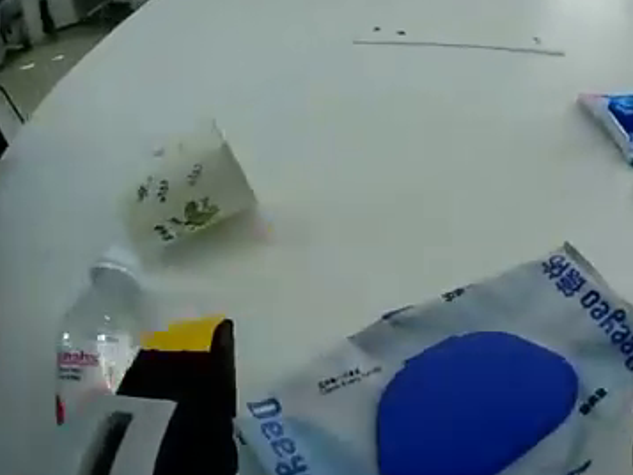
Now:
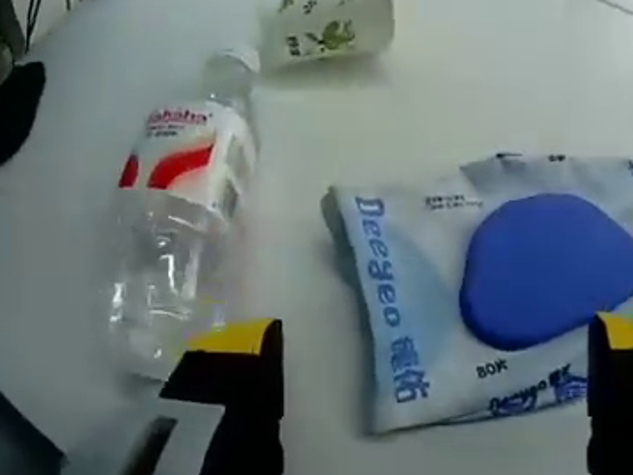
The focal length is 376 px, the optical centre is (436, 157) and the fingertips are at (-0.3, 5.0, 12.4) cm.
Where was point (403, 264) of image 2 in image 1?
[313, 452]
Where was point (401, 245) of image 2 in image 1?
[306, 435]
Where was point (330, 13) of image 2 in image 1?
[184, 194]
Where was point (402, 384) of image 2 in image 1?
out of view
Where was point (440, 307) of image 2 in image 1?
out of view
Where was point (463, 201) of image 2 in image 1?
[359, 374]
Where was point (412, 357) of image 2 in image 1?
out of view
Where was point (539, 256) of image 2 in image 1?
[451, 410]
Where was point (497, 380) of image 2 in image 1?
out of view
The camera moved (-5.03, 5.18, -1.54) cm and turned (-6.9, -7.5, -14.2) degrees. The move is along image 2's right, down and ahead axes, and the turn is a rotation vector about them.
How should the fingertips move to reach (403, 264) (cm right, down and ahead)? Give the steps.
Same point in image 1: (313, 452)
Lens distortion: too large to triangulate
Depth by eye ≈ 15.5 cm
Right of the camera ≈ -1.4 cm
Down from the camera ≈ 4.6 cm
From the fingertips = (right, down, depth) − fingertips = (-1.4, 4.6, 15.5) − (-0.3, 5.0, 12.4) = (-1.1, -0.4, 3.1) cm
Between the fingers? no
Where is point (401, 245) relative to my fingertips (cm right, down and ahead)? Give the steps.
Same point in image 1: (306, 435)
Lens distortion: too large to triangulate
Depth by eye ≈ 15.9 cm
Right of the camera = (x − centre x) × depth ÷ focal length = (401 − 436) × 15.9 ÷ 376 = -1.5 cm
Down from the camera = (y − centre y) × depth ÷ focal length = (245 − 157) × 15.9 ÷ 376 = 3.7 cm
From the fingertips = (right, down, depth) − fingertips = (-1.5, 3.7, 15.9) − (-0.3, 5.0, 12.4) = (-1.2, -1.3, 3.5) cm
Between the fingers? no
